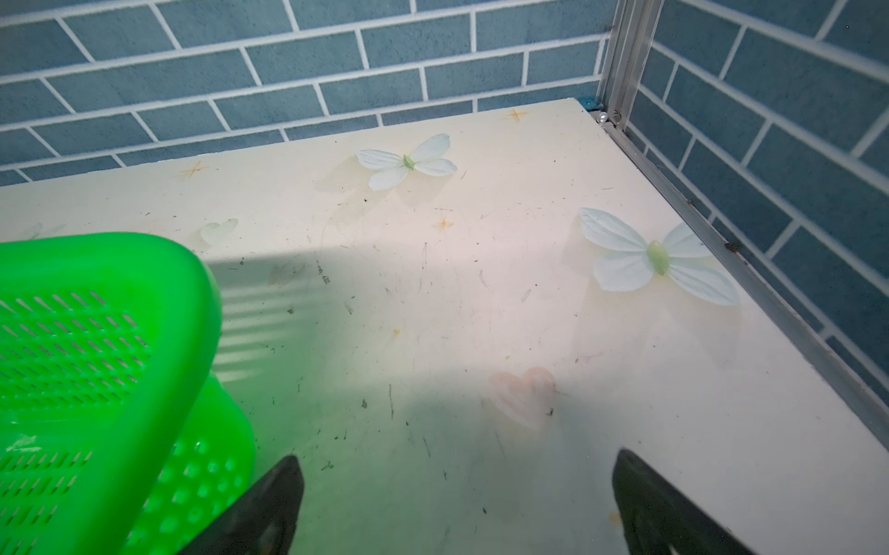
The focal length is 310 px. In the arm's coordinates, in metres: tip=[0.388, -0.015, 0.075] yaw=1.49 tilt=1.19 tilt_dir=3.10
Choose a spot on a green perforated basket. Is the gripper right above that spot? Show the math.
Green perforated basket: at (128, 434)
Spot straight below the gripper: (462, 505)
Gap right in the image ≈ -0.076 m
Gap up in the image ≈ 0.001 m
Image right, in the arm's axes = (cos(yaw), sin(yaw)) = (cos(1.49), sin(1.49)) = (0.081, 0.997)
Image up, in the arm's axes = (-sin(yaw), cos(yaw)) = (-0.997, 0.081)
Move = gap right × image right + gap up × image up = -0.076 × (0.081, 0.997) + 0.001 × (-0.997, 0.081) = (-0.007, -0.076) m
New position = tip + move = (0.388, -0.015) + (-0.007, -0.076) = (0.381, -0.091) m
Distance to move = √((-0.007)² + (-0.076)²) = 0.076 m
Lined up (within 0.02 m)? 0.076 ≥ 0.02, so no
